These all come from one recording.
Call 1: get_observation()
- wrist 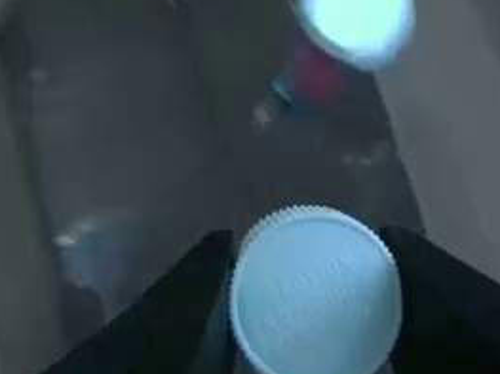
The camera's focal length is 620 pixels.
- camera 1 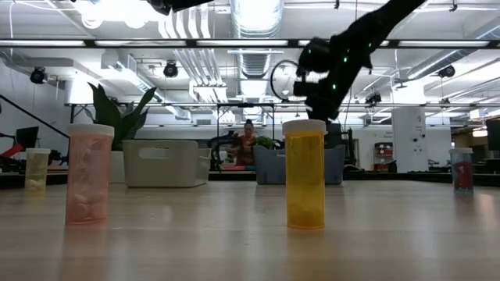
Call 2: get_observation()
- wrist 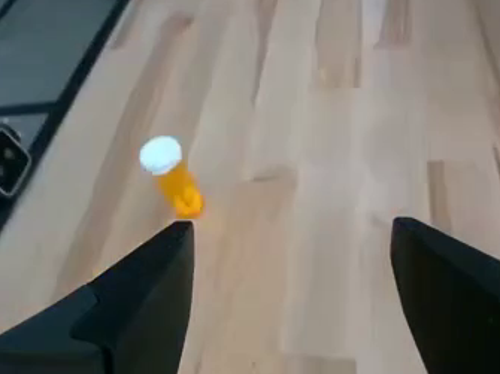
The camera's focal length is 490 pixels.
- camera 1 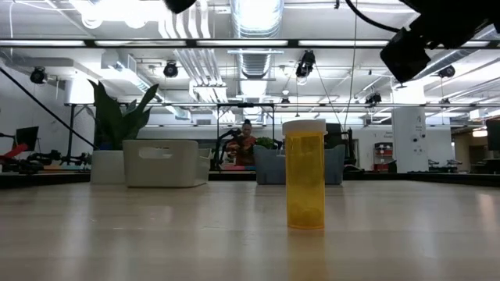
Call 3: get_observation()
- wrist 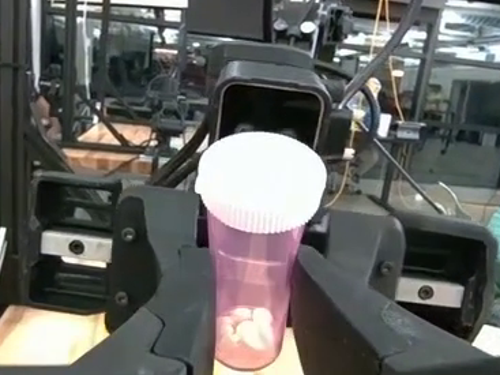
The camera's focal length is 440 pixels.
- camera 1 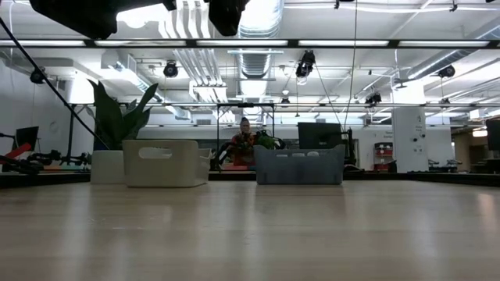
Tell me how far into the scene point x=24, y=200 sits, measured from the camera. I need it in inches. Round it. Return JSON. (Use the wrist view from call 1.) {"value_in": 8}
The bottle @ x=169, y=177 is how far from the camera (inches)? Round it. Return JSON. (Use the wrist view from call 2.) {"value_in": 12}
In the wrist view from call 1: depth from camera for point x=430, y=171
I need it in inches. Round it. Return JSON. {"value_in": 8}
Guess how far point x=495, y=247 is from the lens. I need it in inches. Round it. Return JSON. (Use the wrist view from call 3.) {"value_in": 7}
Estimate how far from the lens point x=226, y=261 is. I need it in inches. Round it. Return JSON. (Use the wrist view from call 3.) {"value_in": 3}
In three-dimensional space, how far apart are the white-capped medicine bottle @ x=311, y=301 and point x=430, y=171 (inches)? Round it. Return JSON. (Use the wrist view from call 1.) {"value_in": 5}
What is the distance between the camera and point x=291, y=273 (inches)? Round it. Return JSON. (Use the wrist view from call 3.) {"value_in": 4}
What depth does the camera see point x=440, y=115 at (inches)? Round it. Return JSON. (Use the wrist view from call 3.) {"value_in": 190}
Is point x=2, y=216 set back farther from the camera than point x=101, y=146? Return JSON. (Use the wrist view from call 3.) {"value": false}
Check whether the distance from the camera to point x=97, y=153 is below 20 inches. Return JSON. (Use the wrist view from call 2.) {"value": true}
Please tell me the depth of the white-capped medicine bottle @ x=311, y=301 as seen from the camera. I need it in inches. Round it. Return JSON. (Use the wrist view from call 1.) {"value_in": 3}
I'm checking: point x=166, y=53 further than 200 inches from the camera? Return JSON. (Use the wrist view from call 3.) {"value": false}
